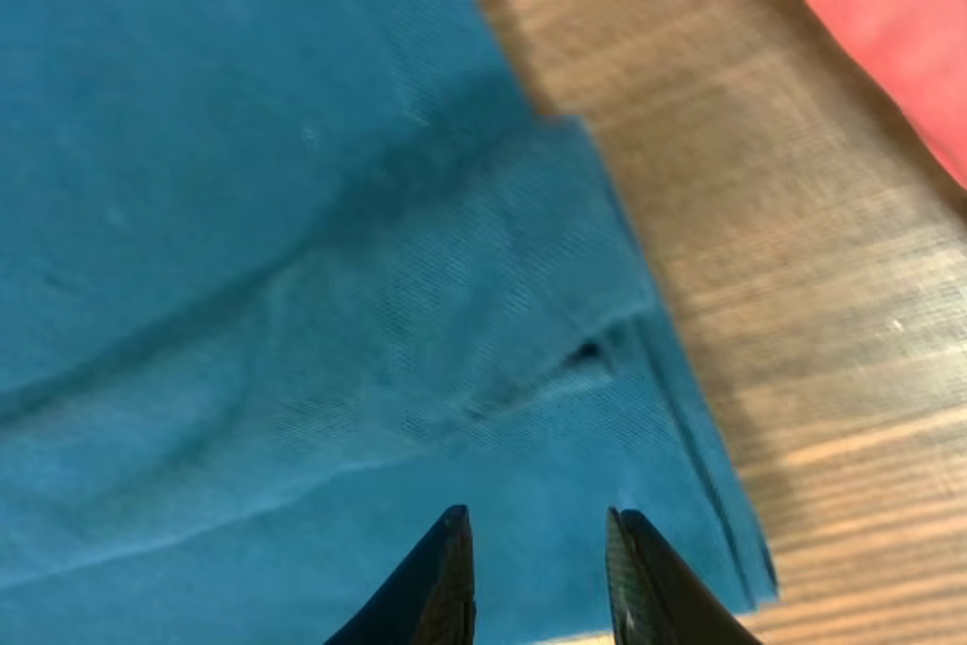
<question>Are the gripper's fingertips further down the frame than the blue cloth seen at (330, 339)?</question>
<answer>Yes.</answer>
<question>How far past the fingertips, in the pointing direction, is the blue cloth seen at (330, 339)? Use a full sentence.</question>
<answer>Depth-wise, along the approach, the blue cloth seen at (330, 339) lies in front of the fingers by 5.1cm.</answer>
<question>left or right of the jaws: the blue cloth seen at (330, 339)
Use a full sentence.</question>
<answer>To bring the tool in line with the blue cloth seen at (330, 339), nudge it left.</answer>
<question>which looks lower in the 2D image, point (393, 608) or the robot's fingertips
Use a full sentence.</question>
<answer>In the 2D image, point (393, 608) appears lower than the robot's fingertips.</answer>
